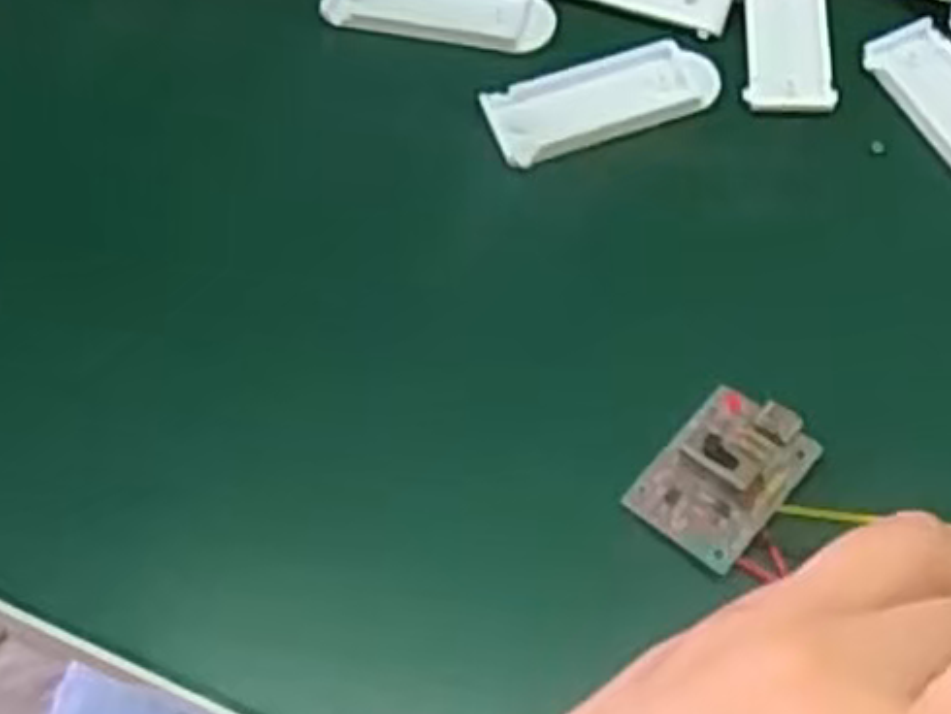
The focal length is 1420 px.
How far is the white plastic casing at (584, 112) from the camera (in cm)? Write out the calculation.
Endpoints: (491, 135), (716, 67)
Actual span: about 5.7 cm
Apparent span = sqrt((716 - 491)^2 + (135 - 67)^2) = 235 px
Distance from the camera = focal length * actual span / apparent span = 1420 * 5.7 / 235 = 34.4 cm
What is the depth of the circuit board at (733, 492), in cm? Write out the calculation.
Endpoints: (779, 403), (670, 542)
Actual span: about 3.6 cm
Apparent span = sqrt((779 - 670)^2 + (542 - 403)^2) = 177 px
Distance from the camera = focal length * actual span / apparent span = 1420 * 3.6 / 177 = 28.9 cm
